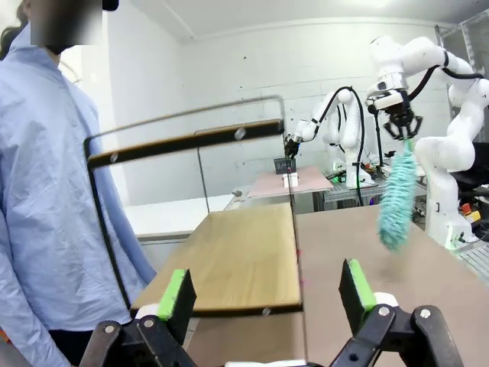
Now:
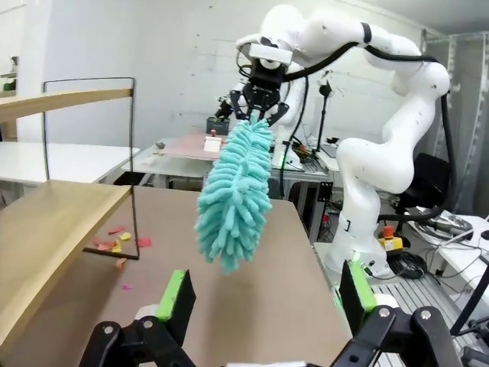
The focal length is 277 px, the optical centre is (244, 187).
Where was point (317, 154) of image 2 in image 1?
[382, 168]
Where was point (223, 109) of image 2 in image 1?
[291, 147]
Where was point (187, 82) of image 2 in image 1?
hidden
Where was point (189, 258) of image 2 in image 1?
[336, 254]
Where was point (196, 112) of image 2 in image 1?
[257, 159]
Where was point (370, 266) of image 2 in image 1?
[461, 236]
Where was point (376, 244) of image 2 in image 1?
[461, 218]
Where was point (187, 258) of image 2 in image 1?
[335, 254]
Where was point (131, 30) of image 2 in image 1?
[179, 94]
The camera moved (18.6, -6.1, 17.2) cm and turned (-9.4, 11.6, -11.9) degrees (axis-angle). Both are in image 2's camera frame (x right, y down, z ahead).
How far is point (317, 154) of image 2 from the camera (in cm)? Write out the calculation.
In image 1: (382, 168)
Lens distortion: too large to triangulate
Estimated depth ≈ 216.1 cm
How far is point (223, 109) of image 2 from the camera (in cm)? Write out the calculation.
In image 1: (291, 147)
Lens distortion: small
Without the rotation = (291, 147) rotated by (9.4, -11.6, 11.9) degrees = (248, 105)
Parallax in x = 248 − 223 = 25 px
Pixels from centre = 248 − 244 = 4 px
Depth = (focal length × move right − pixels from centre × move ahead) ÷ parallax = (277 × 18.6 − 4 × 17.2) ÷ 25 = (5152.2 − 68.8) ÷ 25 = 5083.4 ÷ 25 = 203.3 cm
